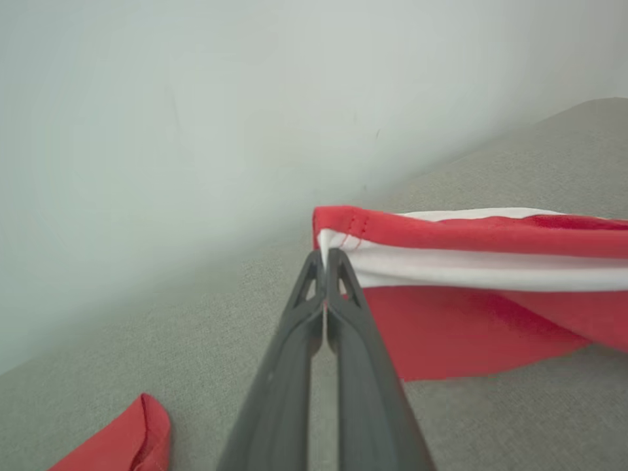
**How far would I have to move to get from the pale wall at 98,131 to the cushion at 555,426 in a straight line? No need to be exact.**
44 cm

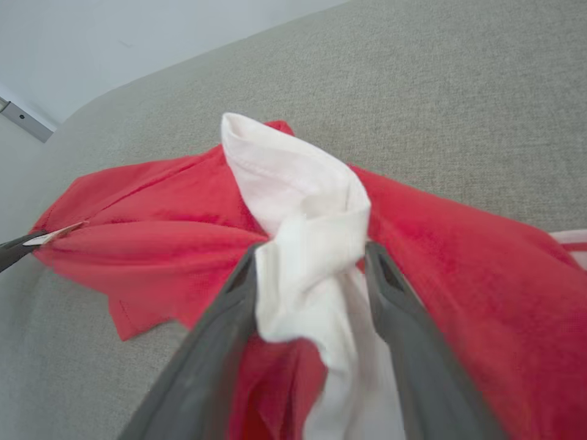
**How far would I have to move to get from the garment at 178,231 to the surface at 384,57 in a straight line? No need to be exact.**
17 cm

